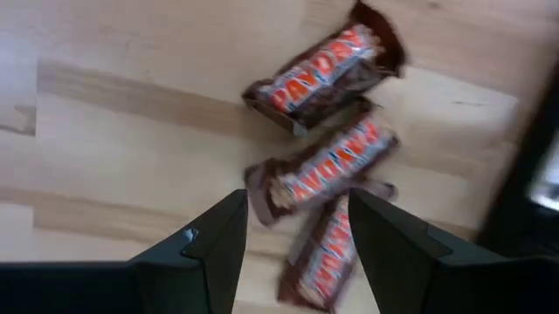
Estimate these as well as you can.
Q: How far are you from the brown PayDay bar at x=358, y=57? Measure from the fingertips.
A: Distance is 3.0in.
